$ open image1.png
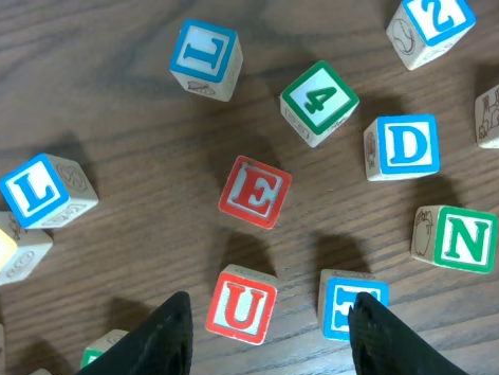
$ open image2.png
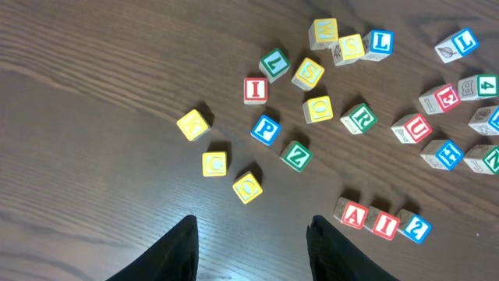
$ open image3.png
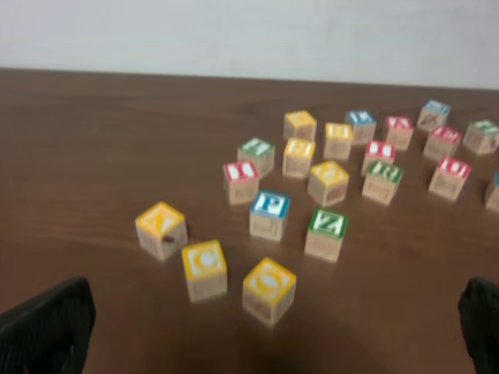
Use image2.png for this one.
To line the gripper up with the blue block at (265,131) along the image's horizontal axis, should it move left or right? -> right
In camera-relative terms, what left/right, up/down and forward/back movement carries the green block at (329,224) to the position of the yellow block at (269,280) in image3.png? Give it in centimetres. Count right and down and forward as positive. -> (-5.0, 3.4, -4.6)
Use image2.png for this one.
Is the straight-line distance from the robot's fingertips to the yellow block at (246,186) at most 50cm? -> yes
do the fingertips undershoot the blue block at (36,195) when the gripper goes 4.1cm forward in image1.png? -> yes
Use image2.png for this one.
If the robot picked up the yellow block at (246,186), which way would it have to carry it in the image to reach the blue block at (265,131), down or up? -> up
